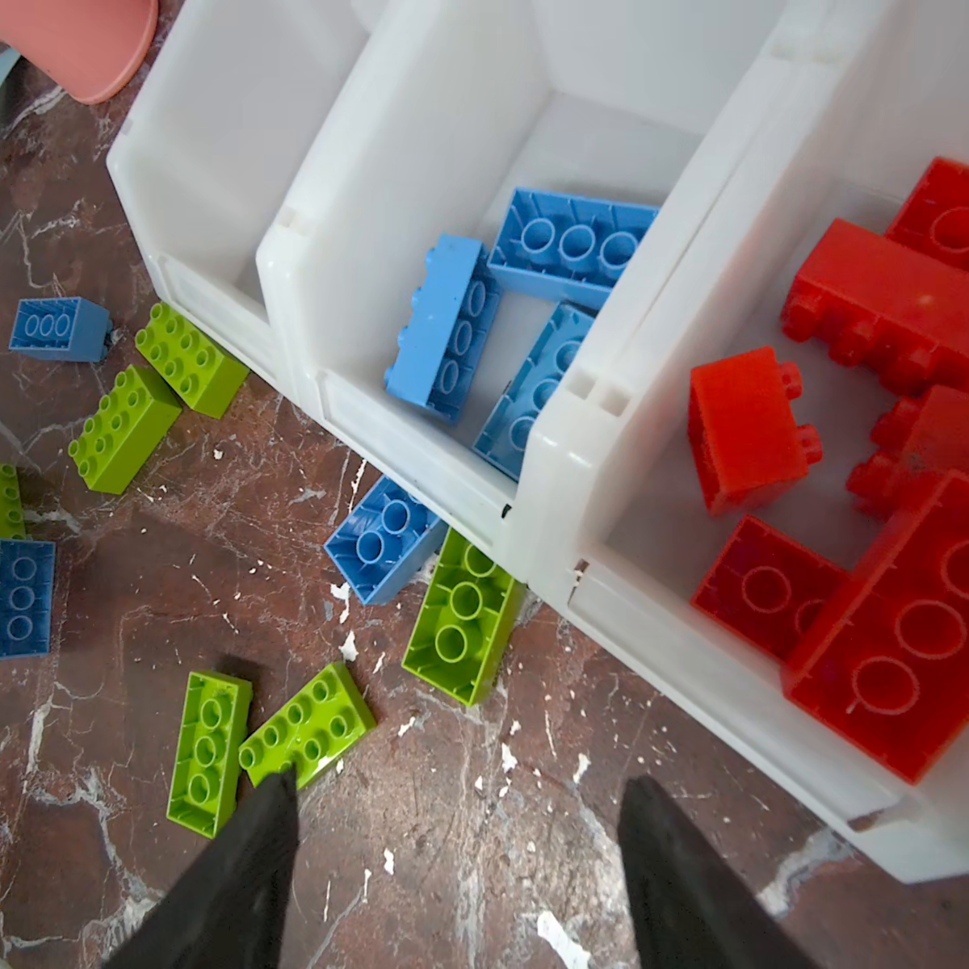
Relative to my fingers, the lime green lego at (322, 721) is on my left.
To center the blue brick at (441, 341) on the tool axis, the gripper moves 0.1 cm to the left and 4.0 cm up.
Looking down the gripper's axis, the fingertips are behind the blue brick at (441, 341) by 14.9 cm.
The gap from the gripper tips to the green brick at (457, 643) is around 11.7 cm.
Along where the gripper points, the separation between its tips and the lime green lego at (322, 721) is 10.8 cm.
